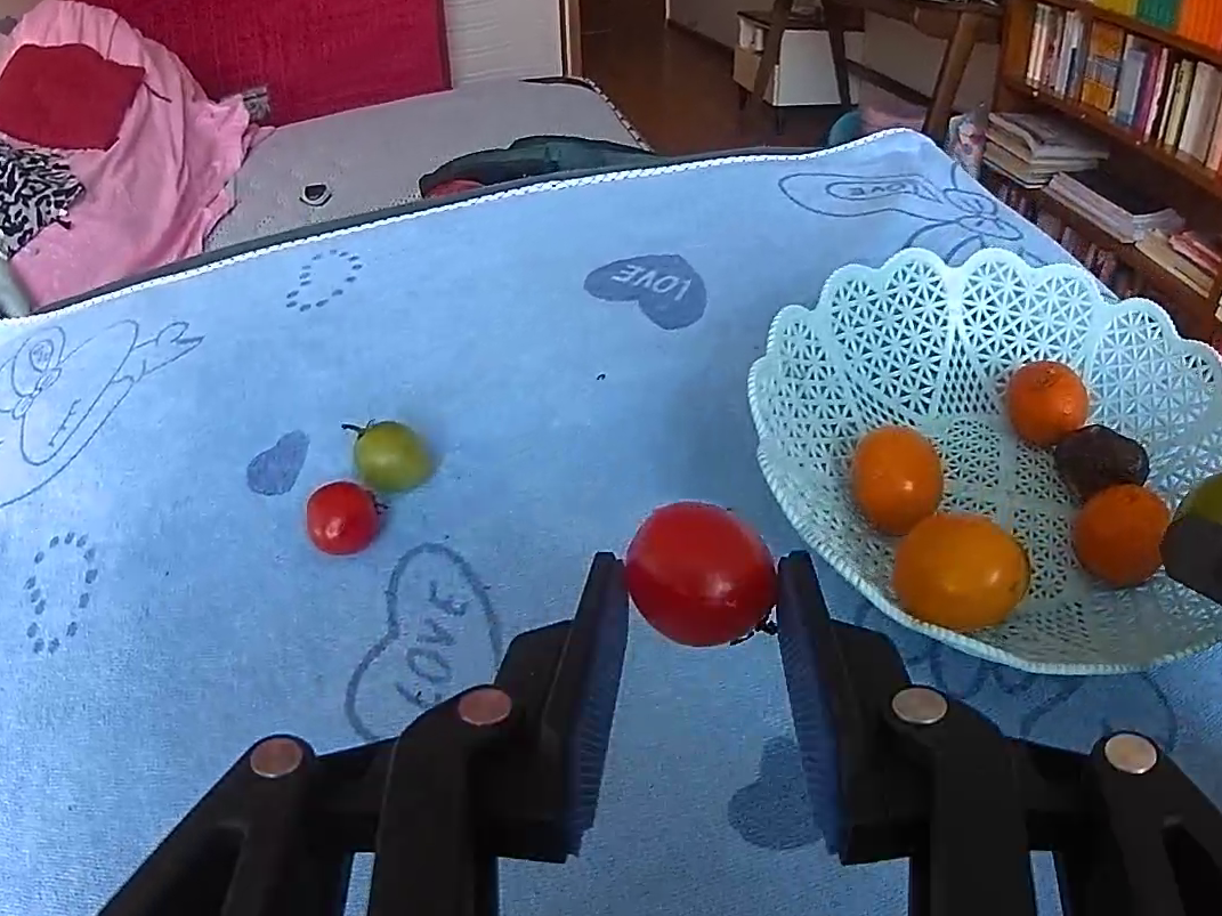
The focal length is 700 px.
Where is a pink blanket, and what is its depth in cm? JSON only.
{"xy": [160, 188], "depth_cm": 112.3}
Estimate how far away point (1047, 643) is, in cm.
18.9
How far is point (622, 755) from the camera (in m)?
0.195
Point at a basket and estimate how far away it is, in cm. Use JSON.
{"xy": [921, 343], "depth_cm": 31.4}
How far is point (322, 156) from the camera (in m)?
1.540
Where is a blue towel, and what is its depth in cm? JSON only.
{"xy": [128, 544], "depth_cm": 22.6}
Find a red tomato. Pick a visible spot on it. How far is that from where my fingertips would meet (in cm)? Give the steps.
Where the fingertips would meet: pixel (700, 577), depth ≈ 13.1 cm
Red tomato: pixel (698, 569), depth ≈ 11.8 cm
Forward = object depth - fingertip depth = 11.8 - 13.1 = -1.3 cm
Right of the fingertips ≈ 0.0 cm
Down from the fingertips ≈ -0.5 cm
Total distance = √(forward² + right² + down²) = √((-1.3)² + 0.0² + (-0.5)²) = 1.4 cm
